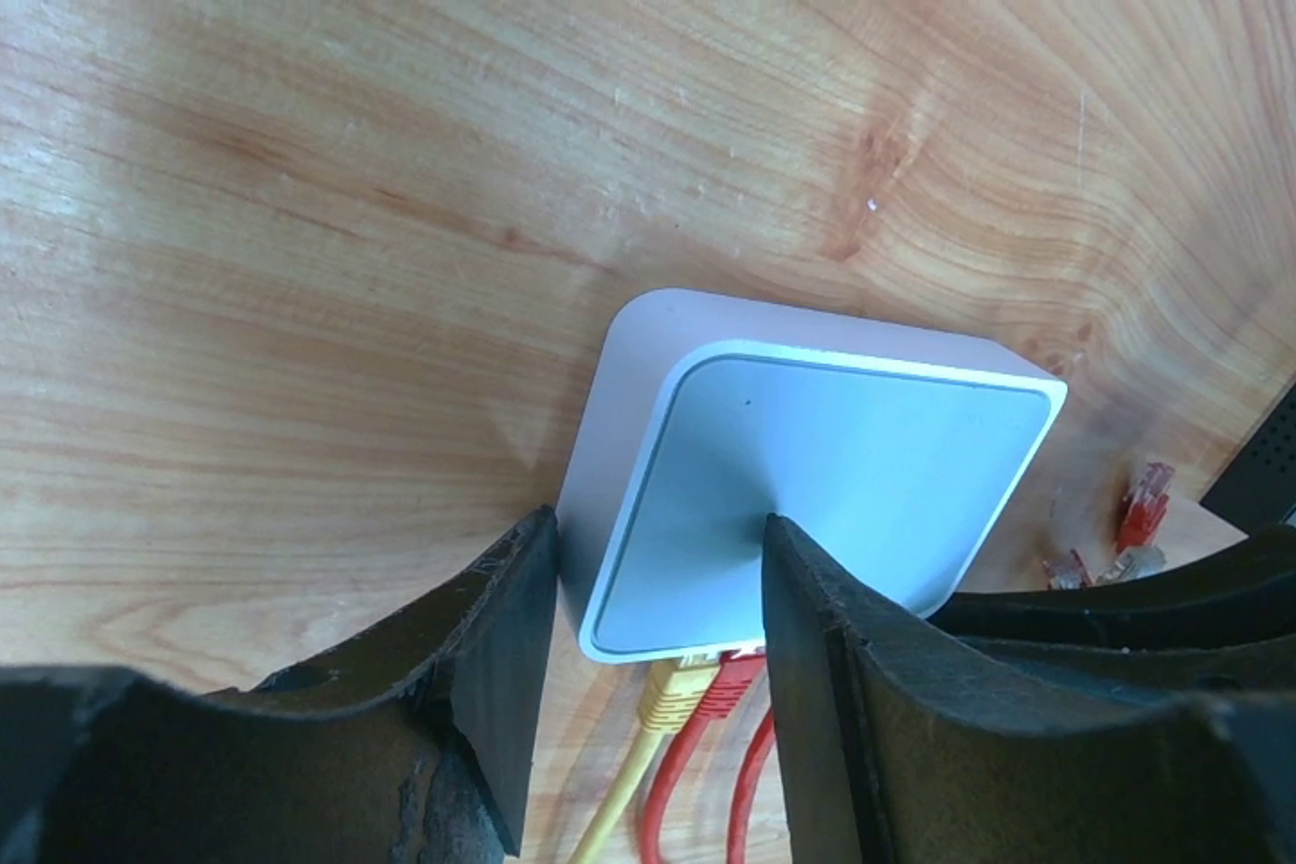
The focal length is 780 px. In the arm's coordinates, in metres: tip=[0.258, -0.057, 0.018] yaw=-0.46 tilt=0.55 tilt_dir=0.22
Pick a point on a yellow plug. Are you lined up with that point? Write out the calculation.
Yellow plug: pixel (666, 692)
Going straight down, the gripper lands at: (658, 530)
Gap right in the picture ≈ 0.004 m
Gap up in the picture ≈ -0.049 m
Picture right, in the arm's axes = (cos(yaw), sin(yaw)) = (cos(-0.46), sin(-0.46)) = (0.896, -0.444)
Picture up, in the arm's axes = (-sin(yaw), cos(yaw)) = (0.444, 0.896)
Move = gap right · picture right + gap up · picture up = 0.004 · (0.896, -0.444) + (-0.049) · (0.444, 0.896) = (-0.018, -0.046) m
New position = tip + move = (0.258, -0.057) + (-0.018, -0.046) = (0.240, -0.103) m
Length of the move = √((-0.018)² + (-0.046)²) = 0.049 m
Lined up (within 0.02 m)? 0.049 ≥ 0.02, so no
